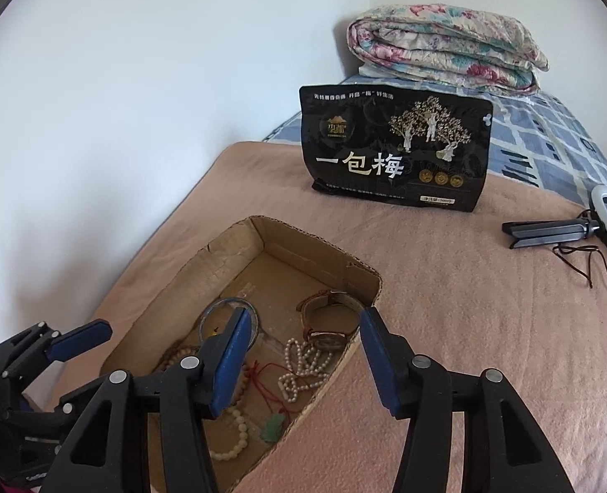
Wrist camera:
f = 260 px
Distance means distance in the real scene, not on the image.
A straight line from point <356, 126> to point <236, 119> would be 32.8 cm long.
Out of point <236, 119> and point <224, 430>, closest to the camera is point <224, 430>.
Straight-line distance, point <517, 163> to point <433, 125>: 29.0 cm.
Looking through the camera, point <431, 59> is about 61.3 cm away.
